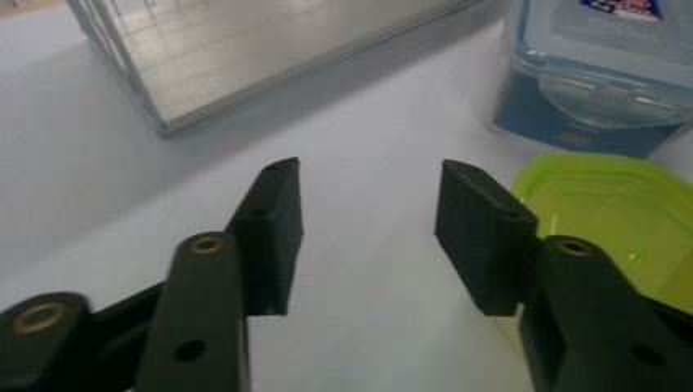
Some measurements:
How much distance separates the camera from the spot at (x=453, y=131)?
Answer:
26.2 cm.
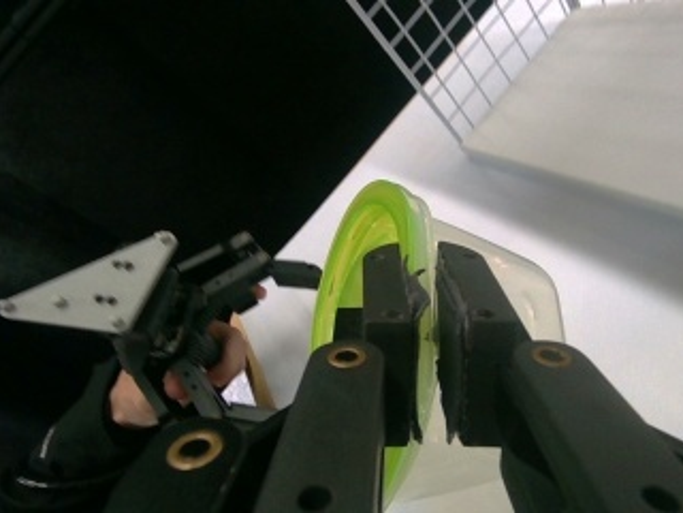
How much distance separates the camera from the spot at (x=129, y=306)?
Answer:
27.4 cm.
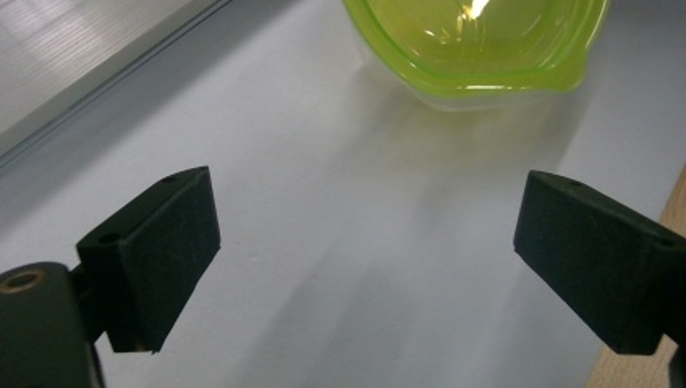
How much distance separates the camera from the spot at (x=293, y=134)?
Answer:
17.8 cm.
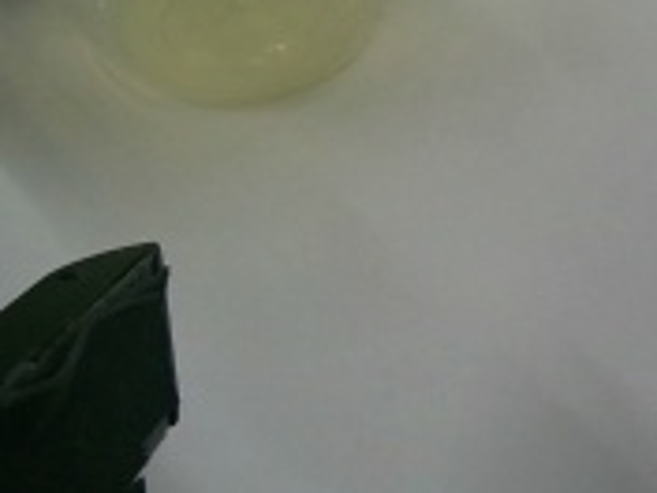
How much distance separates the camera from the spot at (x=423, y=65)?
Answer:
18.7 cm.
